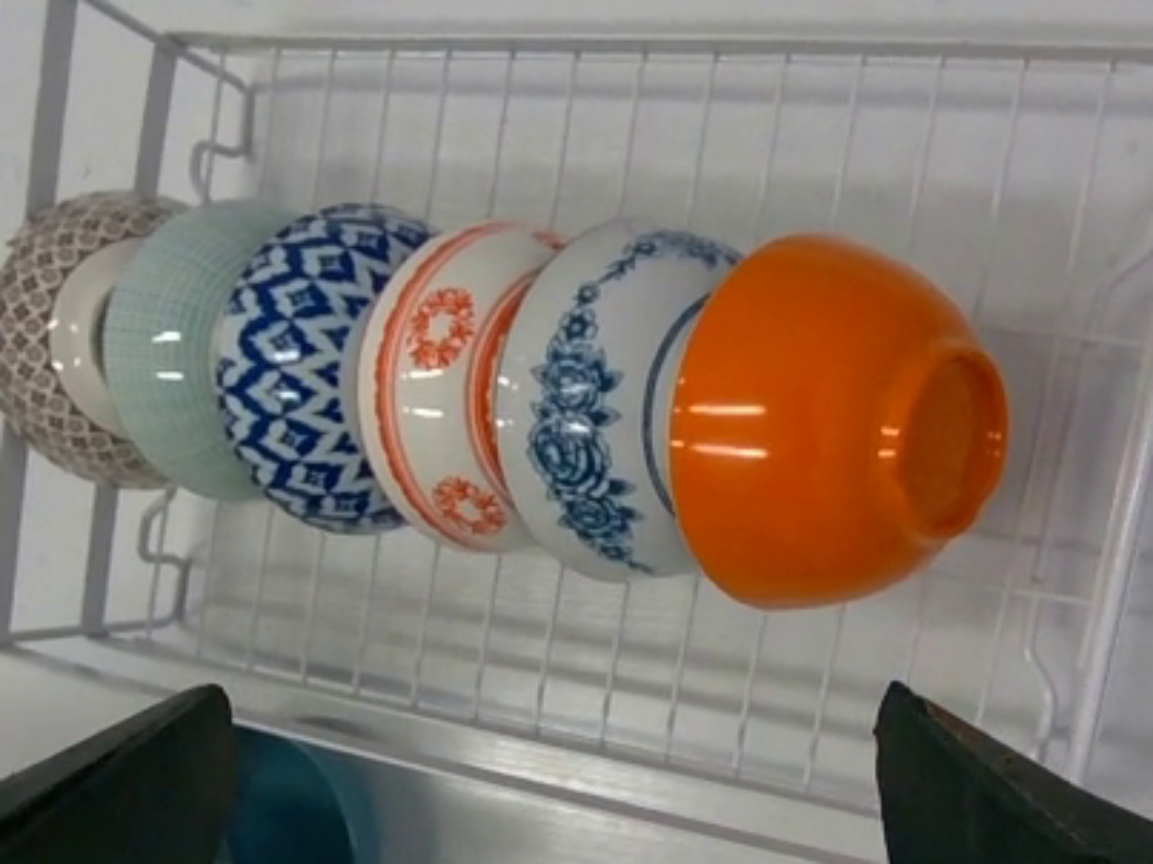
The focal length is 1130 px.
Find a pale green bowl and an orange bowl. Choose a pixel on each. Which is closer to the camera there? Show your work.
Pale green bowl: at (170, 296), depth ≈ 37.4 cm
Orange bowl: at (836, 421), depth ≈ 30.1 cm
Depths: 30.1 < 37.4
Closer: orange bowl
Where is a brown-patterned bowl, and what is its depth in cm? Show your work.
Position in the image: (41, 330)
Opposite edges: (67, 469), (84, 195)
Span in pixels = √((84 − 67)² + (469 − 195)²) = 275 px
True span ≈ 10.2 cm
Distance = focal length × true span ÷ span in pixels = 1130 × 10.2 ÷ 275 = 41.9 cm
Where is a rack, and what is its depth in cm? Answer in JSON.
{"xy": [1002, 121], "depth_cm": 40.7}
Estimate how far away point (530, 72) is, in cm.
46.8
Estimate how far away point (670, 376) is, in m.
0.32
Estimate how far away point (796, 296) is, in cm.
31.1
